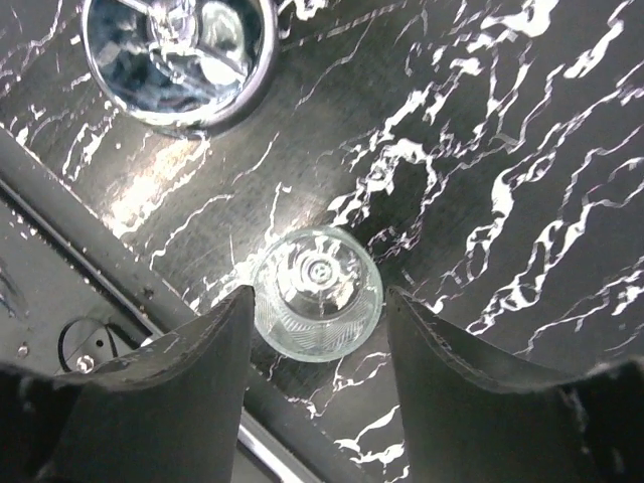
[request] What's the depth of pixel <461, 88> in this frame?
Options: 0.464 m | 0.299 m
[reply] 0.299 m
[request] Report the depth value at pixel <68, 334>.
Options: 0.311 m | 0.611 m | 2.357 m | 1.201 m
[reply] 0.311 m
[request] Which is farther out, pixel <474, 275> or pixel <422, 368>?
Options: pixel <474, 275> | pixel <422, 368>
[reply] pixel <474, 275>
[request] Please tell me the depth of pixel <473, 103> as seen from the camera.
Options: 0.490 m | 0.300 m
[reply] 0.300 m
[request] Give me the range from the camera to pixel <116, 178>.
Options: 0.309 m | 0.589 m
[reply] 0.309 m
[request] What's the distance to pixel <307, 32> from the camera position?
Options: 0.299 m | 0.170 m | 0.524 m
[reply] 0.299 m
